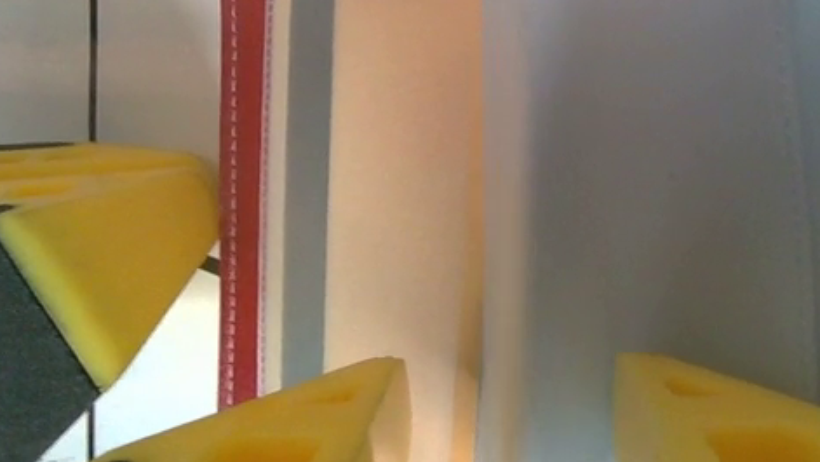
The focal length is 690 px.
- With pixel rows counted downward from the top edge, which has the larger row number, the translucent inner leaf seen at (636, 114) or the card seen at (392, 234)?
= the card
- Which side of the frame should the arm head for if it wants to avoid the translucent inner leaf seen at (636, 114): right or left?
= left
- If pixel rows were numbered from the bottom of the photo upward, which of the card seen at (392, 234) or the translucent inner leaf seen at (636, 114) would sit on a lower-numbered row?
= the card
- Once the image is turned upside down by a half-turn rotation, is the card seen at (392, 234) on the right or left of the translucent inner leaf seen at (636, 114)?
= right
